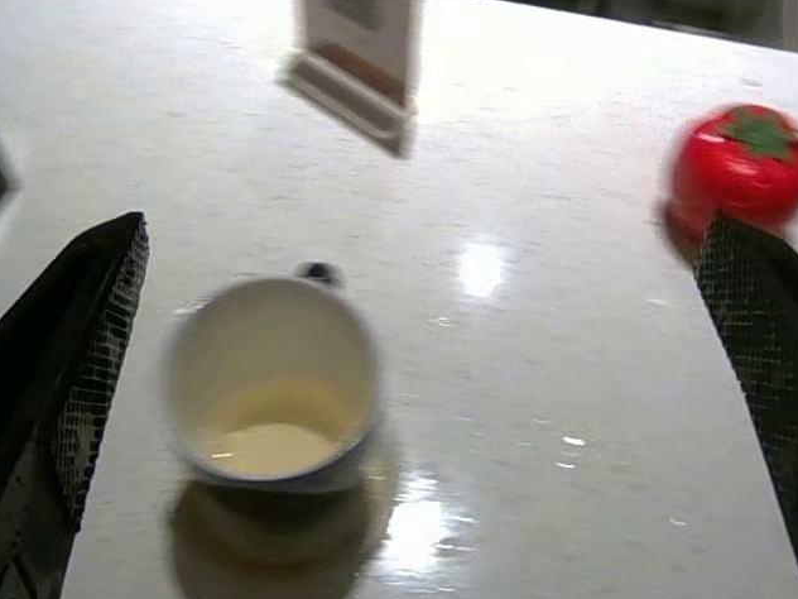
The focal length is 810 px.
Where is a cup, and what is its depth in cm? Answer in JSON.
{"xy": [272, 374], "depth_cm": 37.9}
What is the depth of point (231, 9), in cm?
60.0
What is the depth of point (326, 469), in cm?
30.1
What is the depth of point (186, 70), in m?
0.564
